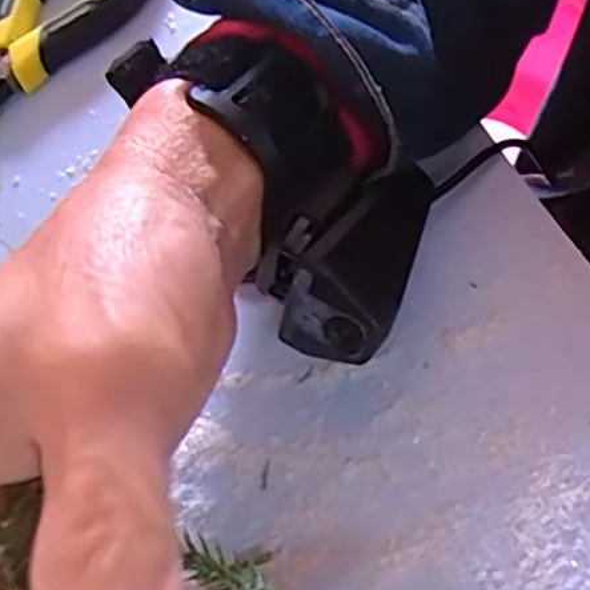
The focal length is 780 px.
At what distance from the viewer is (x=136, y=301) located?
0.487ft

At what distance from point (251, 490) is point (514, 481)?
0.076 meters

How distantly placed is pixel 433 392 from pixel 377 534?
46 millimetres

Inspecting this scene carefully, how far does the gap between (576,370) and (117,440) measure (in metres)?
0.151

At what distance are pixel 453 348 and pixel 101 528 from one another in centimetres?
14.1

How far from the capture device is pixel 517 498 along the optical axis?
217mm

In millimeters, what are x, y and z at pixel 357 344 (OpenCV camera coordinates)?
(17, 13, 207)

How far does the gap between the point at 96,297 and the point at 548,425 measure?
14.1 cm

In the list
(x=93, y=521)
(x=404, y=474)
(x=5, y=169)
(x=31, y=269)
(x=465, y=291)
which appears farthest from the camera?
(x=5, y=169)

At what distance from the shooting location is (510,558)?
20.9 cm

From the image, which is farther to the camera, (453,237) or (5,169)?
(5,169)

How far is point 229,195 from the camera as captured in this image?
19.5 centimetres

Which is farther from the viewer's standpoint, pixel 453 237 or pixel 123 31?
pixel 123 31

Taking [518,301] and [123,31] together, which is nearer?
[518,301]

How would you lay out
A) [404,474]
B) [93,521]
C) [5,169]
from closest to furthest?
[93,521] < [404,474] < [5,169]

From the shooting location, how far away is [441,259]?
0.859 feet

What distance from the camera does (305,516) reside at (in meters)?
0.226

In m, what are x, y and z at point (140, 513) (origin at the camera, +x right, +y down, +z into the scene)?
(-0.025, 0.035, 0.131)

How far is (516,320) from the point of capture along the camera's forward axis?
245 mm

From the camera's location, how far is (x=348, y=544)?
21.8 cm

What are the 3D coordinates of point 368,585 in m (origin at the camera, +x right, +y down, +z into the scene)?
(0.020, 0.078, 0.212)

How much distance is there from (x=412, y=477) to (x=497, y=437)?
0.091 feet

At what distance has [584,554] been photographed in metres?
0.207
